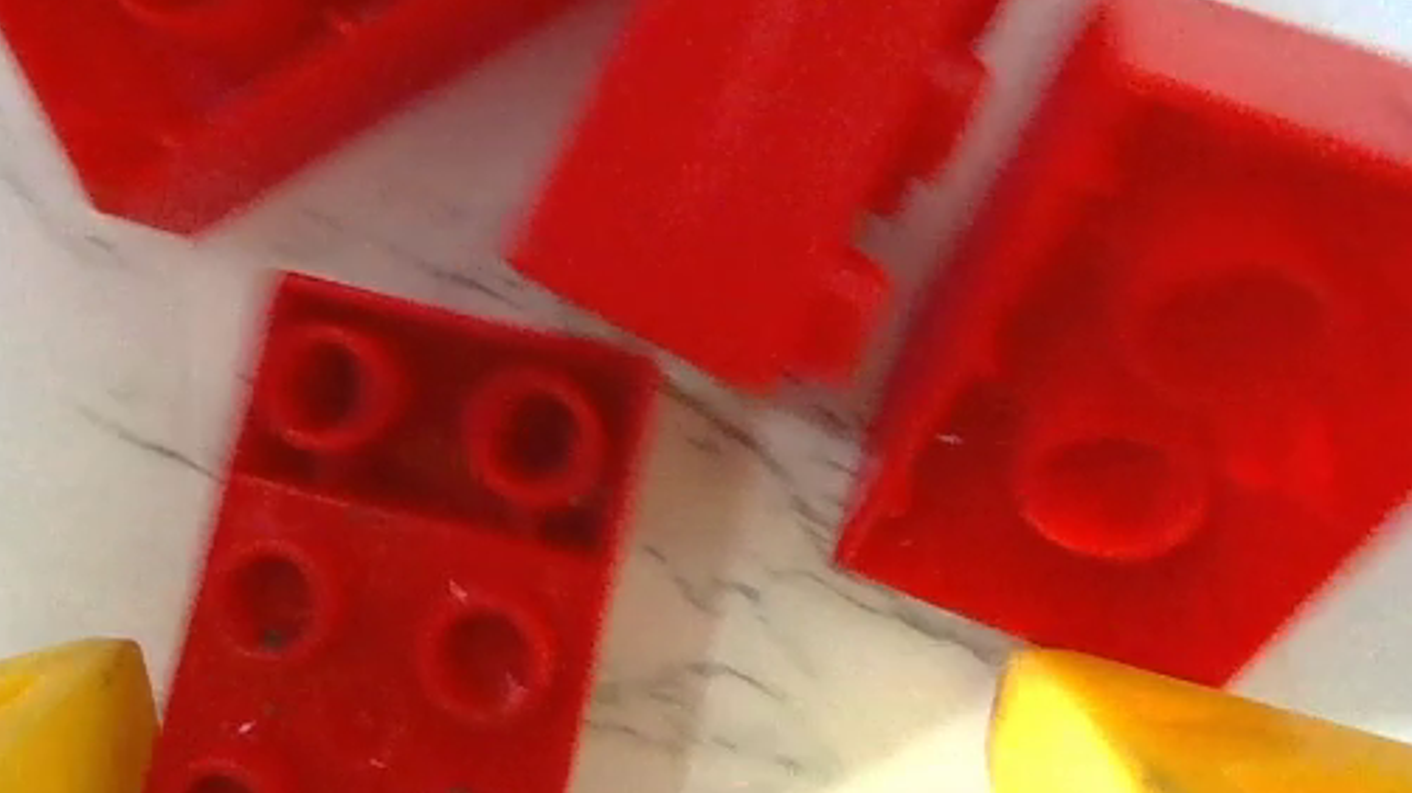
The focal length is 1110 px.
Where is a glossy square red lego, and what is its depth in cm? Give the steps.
Location: (1182, 366)
Endpoints: (1084, 651), (1320, 37)
Size in the image = sqrt((1320 - 1084)^2 + (651 - 37)^2) = 658 px
Real size: about 4.6 cm
Depth = focal length * real size / size in the image = 1110 * 4.6 / 658 = 7.8 cm
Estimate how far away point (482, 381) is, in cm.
8.5
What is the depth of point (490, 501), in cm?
8.3
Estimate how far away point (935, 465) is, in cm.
7.8
